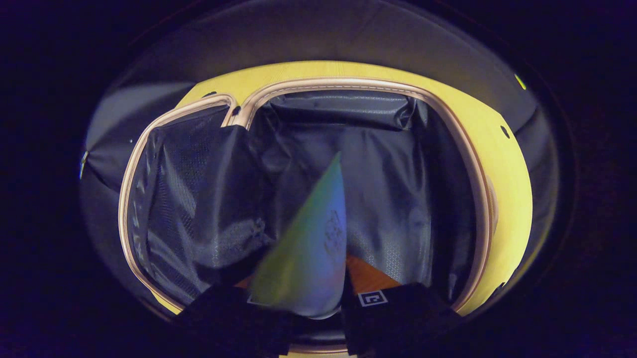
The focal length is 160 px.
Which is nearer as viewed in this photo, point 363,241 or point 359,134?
point 363,241

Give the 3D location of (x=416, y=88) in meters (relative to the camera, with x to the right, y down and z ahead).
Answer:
(0.113, -0.122, 0.127)

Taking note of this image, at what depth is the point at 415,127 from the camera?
0.562ft

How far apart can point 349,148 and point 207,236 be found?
174 millimetres

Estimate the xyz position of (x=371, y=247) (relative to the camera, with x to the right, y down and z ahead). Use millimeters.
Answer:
(57, 79, 151)

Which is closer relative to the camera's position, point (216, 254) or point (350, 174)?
point (216, 254)

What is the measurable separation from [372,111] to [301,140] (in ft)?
0.308

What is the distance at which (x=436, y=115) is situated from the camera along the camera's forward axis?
13.8 cm

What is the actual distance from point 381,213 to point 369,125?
120 millimetres

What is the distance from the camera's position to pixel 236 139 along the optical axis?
4.85 inches

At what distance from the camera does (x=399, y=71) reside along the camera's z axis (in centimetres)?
26.5

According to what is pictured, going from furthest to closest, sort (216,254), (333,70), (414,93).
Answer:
(333,70) > (414,93) > (216,254)

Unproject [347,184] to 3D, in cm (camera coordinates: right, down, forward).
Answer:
(3.2, 0.3, 17.3)

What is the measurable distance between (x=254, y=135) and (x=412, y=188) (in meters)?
0.191

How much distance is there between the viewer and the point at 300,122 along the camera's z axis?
177 millimetres

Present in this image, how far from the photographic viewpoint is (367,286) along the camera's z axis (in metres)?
0.071

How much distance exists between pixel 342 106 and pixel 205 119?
0.181m

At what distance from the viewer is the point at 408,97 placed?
0.466 ft

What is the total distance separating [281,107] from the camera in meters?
0.153

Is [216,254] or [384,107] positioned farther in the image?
[384,107]

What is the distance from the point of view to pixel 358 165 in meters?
0.179

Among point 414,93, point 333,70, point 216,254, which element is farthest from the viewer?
point 333,70

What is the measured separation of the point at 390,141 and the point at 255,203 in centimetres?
17.6
